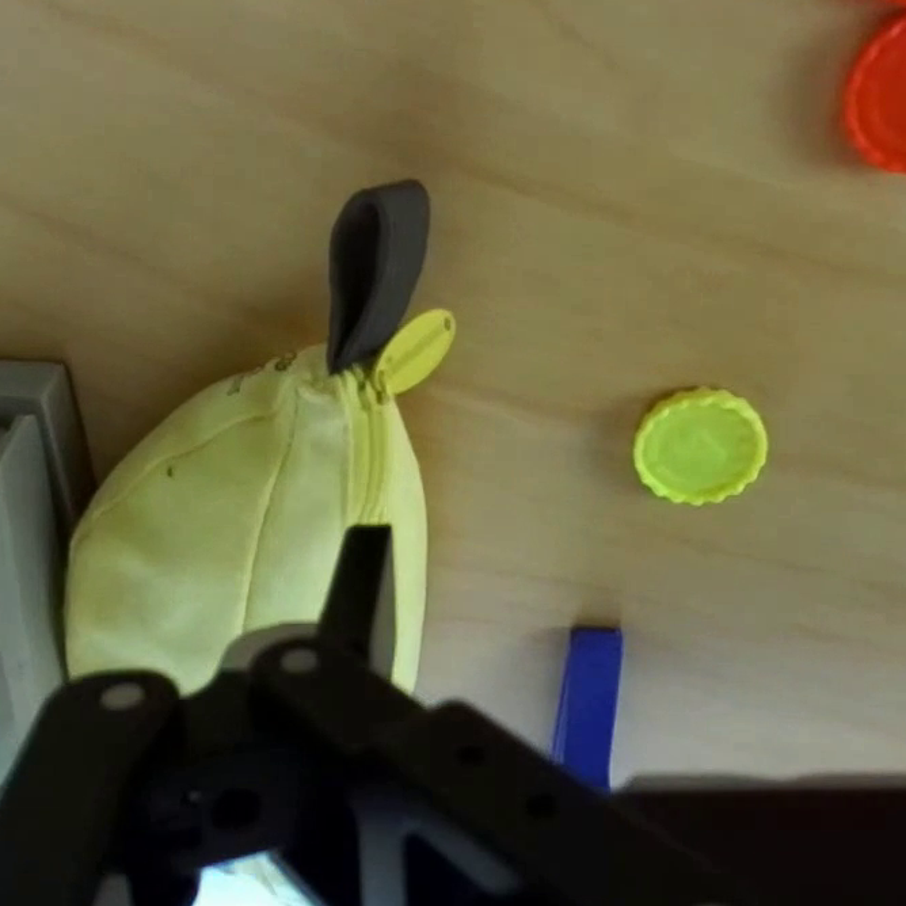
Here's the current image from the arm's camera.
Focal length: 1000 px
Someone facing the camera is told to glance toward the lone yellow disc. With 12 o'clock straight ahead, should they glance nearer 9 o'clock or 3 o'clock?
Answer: 9 o'clock.
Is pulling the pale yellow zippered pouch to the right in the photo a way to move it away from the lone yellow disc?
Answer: No.
